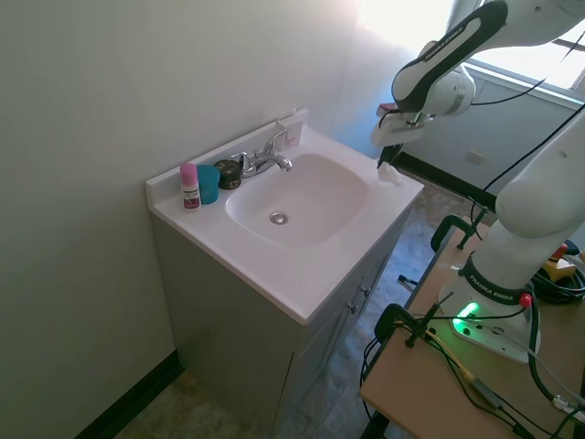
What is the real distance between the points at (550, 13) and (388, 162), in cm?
49.1
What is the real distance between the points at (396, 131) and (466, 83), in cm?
19.6
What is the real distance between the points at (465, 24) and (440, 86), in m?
0.122
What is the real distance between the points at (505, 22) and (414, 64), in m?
0.171
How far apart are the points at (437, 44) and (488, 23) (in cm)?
9.9
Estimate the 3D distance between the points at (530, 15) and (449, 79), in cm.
18.1
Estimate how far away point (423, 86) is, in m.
0.700
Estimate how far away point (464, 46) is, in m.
0.621
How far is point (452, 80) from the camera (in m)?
0.731
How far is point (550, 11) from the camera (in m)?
0.544
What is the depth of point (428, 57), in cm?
68.6
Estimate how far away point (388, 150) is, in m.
0.959
